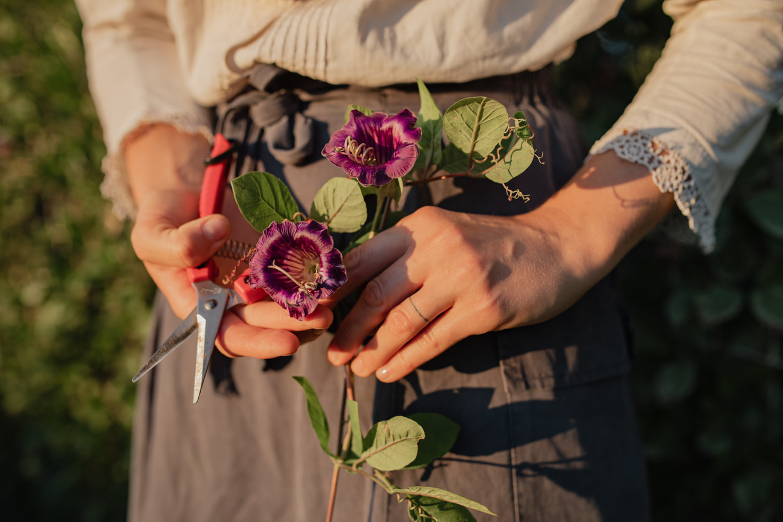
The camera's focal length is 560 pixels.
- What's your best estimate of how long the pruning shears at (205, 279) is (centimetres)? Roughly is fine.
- Approximately 15 centimetres.
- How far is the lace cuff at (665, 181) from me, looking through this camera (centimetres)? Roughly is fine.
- Approximately 33 centimetres.
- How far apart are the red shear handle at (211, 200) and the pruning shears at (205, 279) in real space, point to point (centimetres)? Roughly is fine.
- Approximately 5 centimetres.
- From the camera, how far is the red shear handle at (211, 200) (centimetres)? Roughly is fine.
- Approximately 35 centimetres.
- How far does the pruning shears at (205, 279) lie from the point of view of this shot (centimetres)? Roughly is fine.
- Approximately 33 centimetres.
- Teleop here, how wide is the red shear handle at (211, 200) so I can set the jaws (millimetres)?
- Approximately 15 millimetres.
